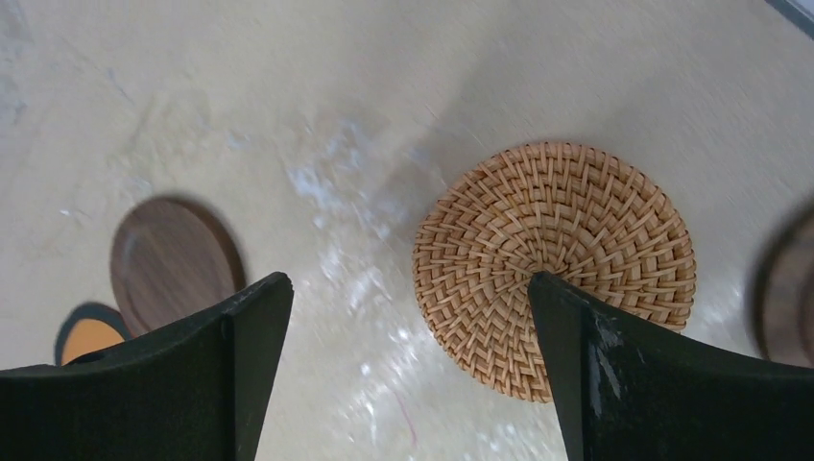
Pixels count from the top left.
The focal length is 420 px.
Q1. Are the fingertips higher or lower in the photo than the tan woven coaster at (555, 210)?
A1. lower

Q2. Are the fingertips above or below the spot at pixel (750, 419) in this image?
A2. above

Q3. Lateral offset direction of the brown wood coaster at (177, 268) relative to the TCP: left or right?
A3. left

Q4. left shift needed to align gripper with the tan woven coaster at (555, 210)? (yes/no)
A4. no

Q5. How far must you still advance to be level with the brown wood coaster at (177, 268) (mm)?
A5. 40 millimetres

